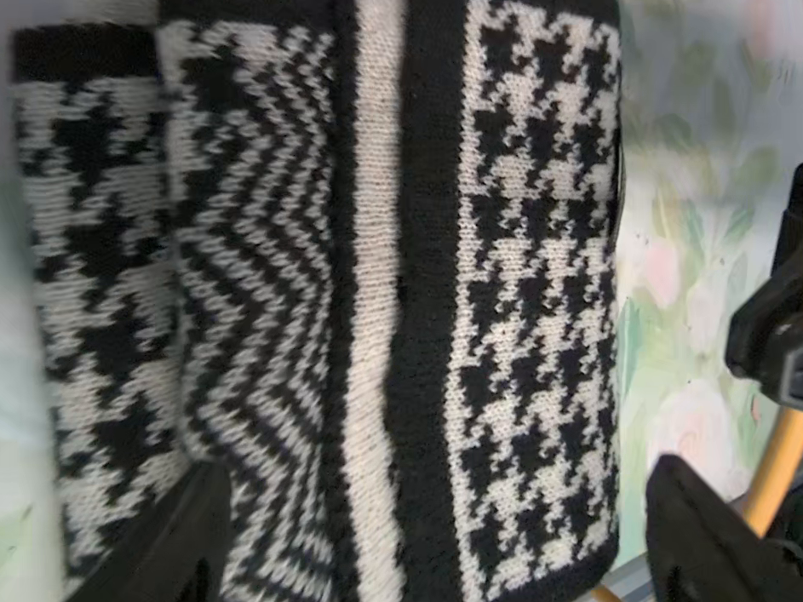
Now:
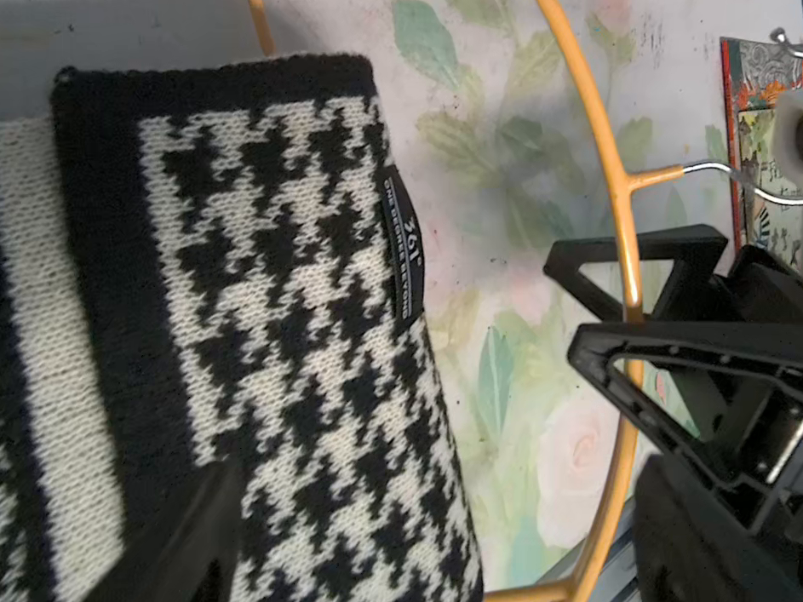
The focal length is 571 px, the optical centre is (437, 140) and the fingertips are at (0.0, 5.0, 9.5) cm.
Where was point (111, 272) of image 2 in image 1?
[426, 111]
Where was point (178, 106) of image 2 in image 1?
out of view
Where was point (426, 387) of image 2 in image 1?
[614, 313]
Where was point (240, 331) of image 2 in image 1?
[503, 198]
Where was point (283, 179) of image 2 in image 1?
[559, 79]
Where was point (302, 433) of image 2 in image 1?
[528, 309]
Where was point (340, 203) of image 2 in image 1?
[592, 116]
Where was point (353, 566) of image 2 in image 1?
[541, 450]
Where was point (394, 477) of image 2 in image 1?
[583, 381]
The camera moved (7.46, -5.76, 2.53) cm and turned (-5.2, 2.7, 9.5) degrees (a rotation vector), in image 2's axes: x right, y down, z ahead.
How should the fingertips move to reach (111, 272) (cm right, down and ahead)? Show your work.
In image 1: (426, 111)
Lens distortion: small
With the camera's turn undone = (426, 111) rotated by (5.2, -2.7, -9.5) degrees = (390, 63)
Parallax in x = 390 − 111 = 279 px
Pixels from centre = 390 − 437 = -47 px
Depth = (focal length × move right − pixels from centre × move ahead) / parallax = (571 × 7.46 − (-47) × 2.53) / 279 = (4259.66 − (-118.91)) / 279 = 4378.57 / 279 = 15.7 cm
Right of the camera ≈ -9.0 cm
Down from the camera ≈ 3.4 cm
Offset = (right, down, depth) − fingertips = (-9.0, 3.4, 15.7) − (0.0, 5.0, 9.5) = (-9.0, -1.6, 6.2) cm
Between the fingers? no
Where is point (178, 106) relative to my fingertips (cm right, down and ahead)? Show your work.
In image 1: out of view, so can't triangulate
Depth by eye ≈ 16.5 cm
Right of the camera = (x − centre x) × depth / focal length = (178 − 437) × 16.5 / 571 = -7.5 cm
Down from the camera = (y − centre y) × depth / focal length = (106 − 140) × 16.5 / 571 = -1.0 cm
Offset = (right, down, depth) − fingertips = (-7.5, -1.0, 16.5) − (0.0, 5.0, 9.5) = (-7.5, -6.0, 7.0) cm
Between the fingers? no
